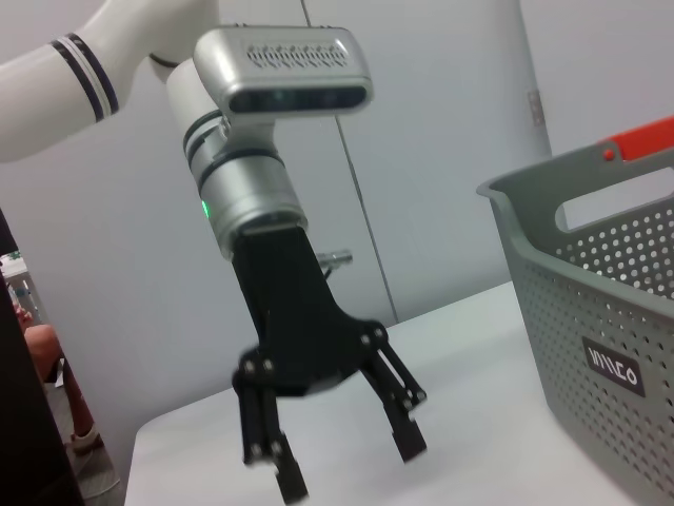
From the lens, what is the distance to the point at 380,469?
52.3 centimetres

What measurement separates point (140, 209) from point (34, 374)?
230 millimetres

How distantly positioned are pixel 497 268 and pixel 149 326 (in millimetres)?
467

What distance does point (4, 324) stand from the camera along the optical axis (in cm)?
61.0

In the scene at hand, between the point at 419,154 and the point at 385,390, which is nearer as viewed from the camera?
the point at 385,390

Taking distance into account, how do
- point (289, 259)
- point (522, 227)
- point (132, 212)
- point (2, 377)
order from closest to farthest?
point (289, 259) → point (522, 227) → point (2, 377) → point (132, 212)

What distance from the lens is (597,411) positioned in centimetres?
40.8

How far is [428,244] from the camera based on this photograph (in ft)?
2.81

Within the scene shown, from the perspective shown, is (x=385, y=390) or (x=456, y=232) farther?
(x=456, y=232)

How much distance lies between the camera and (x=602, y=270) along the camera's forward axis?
54.5cm

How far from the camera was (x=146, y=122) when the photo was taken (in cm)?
76.1

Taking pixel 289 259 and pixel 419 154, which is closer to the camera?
pixel 289 259

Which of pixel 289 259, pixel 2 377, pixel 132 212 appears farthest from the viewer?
pixel 132 212

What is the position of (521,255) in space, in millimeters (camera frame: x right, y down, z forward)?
(118, 0, 423)

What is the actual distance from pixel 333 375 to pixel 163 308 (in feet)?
1.57

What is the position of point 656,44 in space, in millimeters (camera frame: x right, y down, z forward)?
(302, -204, 621)

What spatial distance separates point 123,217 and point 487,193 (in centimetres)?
48.4

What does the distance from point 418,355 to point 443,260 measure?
190 mm

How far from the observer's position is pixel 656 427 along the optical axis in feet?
1.12

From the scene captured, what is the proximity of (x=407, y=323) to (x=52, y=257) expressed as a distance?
44.2 centimetres

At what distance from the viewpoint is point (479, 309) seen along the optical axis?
0.79 meters

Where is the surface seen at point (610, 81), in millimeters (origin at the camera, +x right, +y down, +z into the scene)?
(289, -189, 699)

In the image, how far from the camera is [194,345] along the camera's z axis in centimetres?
81.3
